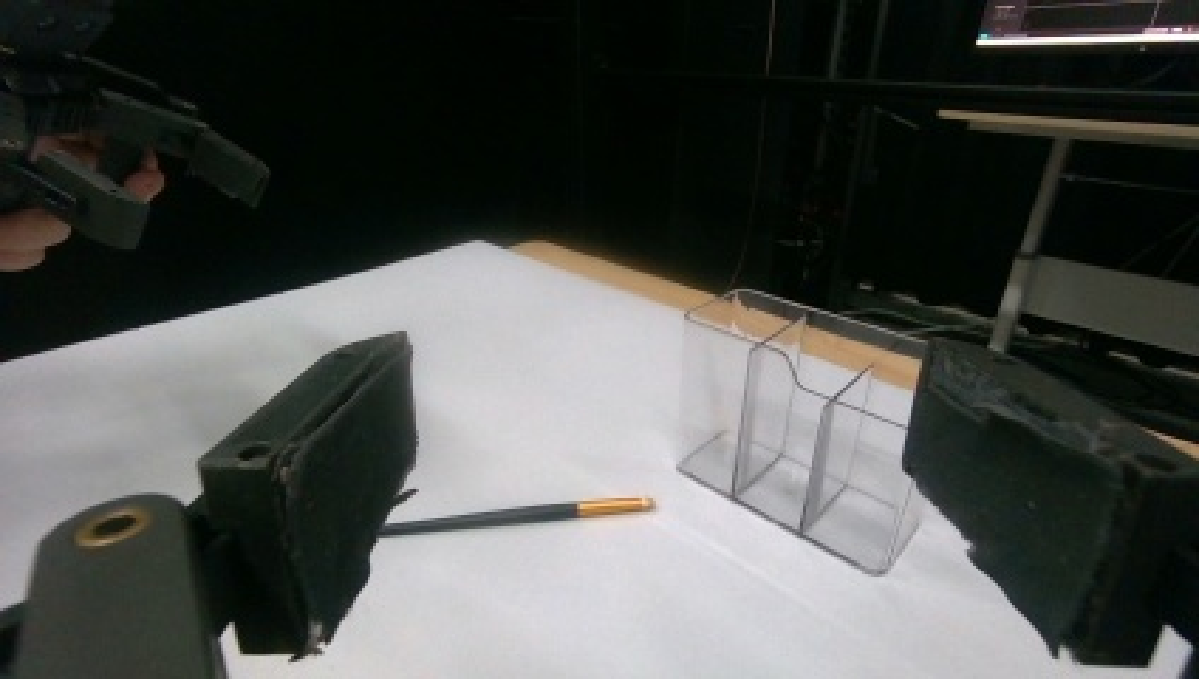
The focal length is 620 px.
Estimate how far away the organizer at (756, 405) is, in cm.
33.6
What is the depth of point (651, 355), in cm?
51.0
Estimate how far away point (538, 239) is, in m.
1.75
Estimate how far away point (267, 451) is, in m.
0.07
